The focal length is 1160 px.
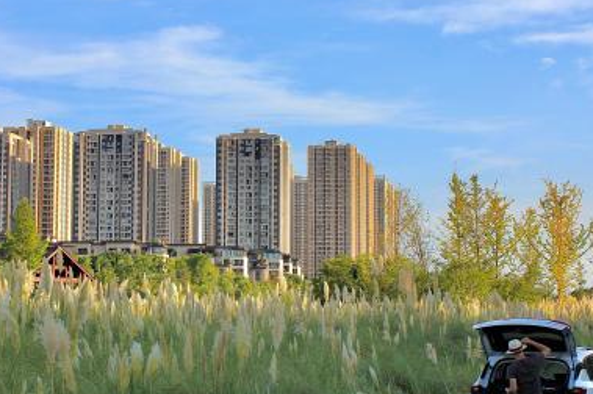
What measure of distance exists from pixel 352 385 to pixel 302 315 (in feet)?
23.4

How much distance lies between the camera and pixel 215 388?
10.6 metres

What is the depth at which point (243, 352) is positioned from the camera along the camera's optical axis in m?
11.8

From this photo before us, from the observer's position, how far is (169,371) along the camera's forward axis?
10.5m

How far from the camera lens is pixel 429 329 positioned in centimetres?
2381

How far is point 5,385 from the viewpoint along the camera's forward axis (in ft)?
30.8

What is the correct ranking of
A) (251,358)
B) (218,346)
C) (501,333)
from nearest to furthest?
(218,346) → (251,358) → (501,333)

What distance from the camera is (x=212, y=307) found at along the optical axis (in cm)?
1772

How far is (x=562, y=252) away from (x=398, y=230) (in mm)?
6888

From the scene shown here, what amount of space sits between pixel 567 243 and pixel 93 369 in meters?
37.7

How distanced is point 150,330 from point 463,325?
39.8 ft

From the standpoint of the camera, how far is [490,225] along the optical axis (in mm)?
40979

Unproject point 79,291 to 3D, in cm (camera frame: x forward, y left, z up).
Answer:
(1388, 259, -112)

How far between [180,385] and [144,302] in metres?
6.93

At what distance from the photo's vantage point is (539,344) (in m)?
14.4

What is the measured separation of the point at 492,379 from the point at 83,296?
513 centimetres

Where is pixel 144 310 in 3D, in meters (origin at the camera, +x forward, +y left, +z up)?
(16.71, 2.17, -1.62)

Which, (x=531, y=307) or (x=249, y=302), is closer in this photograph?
(x=249, y=302)

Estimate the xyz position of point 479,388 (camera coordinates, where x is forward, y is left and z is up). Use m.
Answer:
(14.43, -2.26, -2.36)

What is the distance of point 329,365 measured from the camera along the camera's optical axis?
14.9 m

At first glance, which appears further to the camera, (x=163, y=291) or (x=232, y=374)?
(x=163, y=291)

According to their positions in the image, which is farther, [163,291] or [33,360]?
[163,291]

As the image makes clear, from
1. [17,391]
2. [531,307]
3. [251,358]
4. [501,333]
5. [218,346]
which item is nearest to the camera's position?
[17,391]
